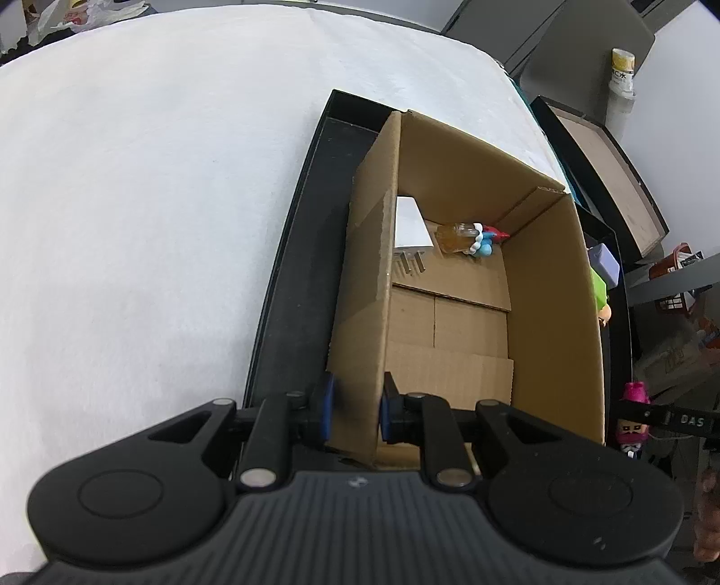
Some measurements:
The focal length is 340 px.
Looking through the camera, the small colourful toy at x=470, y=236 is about 227 mm away.
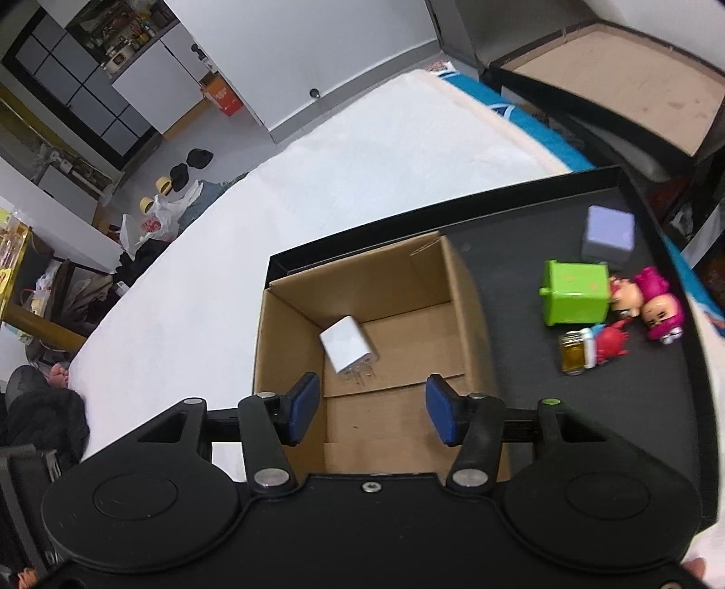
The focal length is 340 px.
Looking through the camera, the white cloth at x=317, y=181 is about 427 mm away.
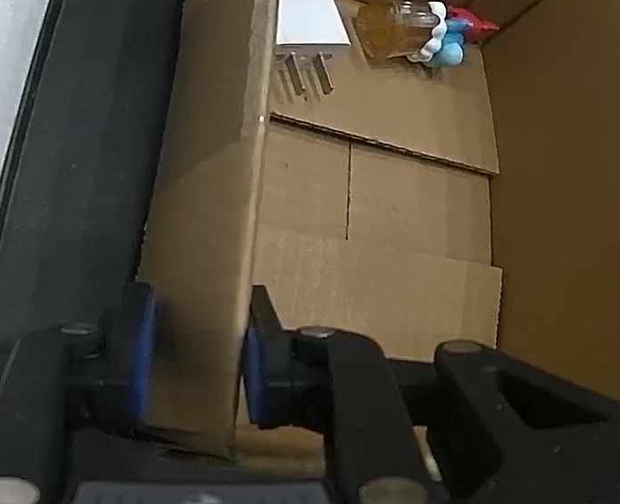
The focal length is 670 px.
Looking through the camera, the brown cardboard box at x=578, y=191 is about 228 mm away.
